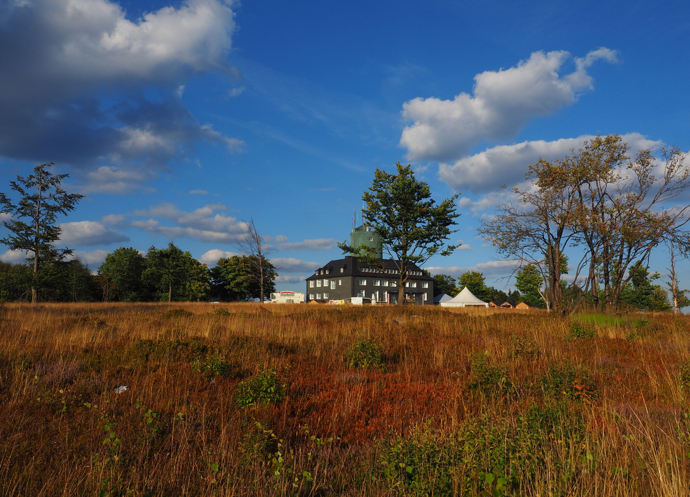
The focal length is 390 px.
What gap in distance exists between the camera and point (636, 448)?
14.6 feet

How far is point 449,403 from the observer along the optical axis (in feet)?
20.3

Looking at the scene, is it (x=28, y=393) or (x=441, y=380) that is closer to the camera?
(x=28, y=393)

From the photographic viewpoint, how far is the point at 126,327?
13223mm

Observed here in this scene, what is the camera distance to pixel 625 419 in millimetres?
5073

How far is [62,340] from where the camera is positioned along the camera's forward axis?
972 centimetres

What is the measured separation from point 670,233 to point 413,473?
801 inches

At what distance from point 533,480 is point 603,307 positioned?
19.0 metres

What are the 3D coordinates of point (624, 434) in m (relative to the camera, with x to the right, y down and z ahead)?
(3.55, 2.36, 4.99)

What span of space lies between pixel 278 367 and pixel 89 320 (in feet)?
33.1

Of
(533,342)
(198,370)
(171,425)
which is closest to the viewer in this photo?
(171,425)

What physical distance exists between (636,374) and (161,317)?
17.2 meters

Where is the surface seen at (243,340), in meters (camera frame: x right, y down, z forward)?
(-2.75, 2.49, 10.49)

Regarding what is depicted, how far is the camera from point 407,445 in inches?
164

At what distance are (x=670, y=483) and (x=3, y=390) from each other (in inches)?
342

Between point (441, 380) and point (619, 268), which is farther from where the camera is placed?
point (619, 268)

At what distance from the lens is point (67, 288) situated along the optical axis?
152 feet

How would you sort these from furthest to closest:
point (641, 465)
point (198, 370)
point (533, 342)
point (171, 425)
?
1. point (533, 342)
2. point (198, 370)
3. point (171, 425)
4. point (641, 465)

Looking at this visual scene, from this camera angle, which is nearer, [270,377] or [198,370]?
[270,377]

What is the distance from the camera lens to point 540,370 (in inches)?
313

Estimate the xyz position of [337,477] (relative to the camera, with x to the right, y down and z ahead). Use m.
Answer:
(-0.07, 2.31, 3.93)

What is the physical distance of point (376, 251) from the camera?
37.5m

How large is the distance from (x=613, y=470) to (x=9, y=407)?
23.7 feet
